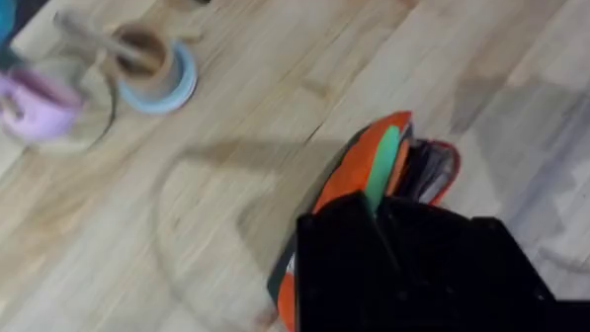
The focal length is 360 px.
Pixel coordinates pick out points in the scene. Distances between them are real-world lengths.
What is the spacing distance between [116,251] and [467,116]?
0.416 meters

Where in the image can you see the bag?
[347, 179]

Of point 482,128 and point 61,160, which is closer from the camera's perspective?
point 61,160

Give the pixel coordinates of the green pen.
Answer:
(381, 163)

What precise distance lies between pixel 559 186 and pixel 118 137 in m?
0.500

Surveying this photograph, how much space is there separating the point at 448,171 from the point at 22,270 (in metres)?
0.438

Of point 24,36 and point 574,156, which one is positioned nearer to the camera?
point 24,36

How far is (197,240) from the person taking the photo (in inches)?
15.01

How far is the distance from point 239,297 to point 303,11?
32.5 centimetres

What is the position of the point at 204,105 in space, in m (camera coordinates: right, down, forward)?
(-0.100, -0.067, 0.396)

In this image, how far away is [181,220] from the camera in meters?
0.382

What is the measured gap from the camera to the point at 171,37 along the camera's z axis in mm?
393

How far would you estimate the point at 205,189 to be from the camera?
1.271 feet

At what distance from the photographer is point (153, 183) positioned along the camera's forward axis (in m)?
0.384

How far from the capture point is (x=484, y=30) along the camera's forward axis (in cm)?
42.8

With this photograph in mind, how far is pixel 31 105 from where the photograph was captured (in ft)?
0.876

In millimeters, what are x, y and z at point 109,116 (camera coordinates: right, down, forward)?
(-197, -53, 379)

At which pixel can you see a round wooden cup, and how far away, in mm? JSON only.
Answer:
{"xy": [145, 54], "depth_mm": 341}

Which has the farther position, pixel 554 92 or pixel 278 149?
pixel 554 92

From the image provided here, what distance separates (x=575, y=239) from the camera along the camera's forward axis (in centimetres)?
41.5
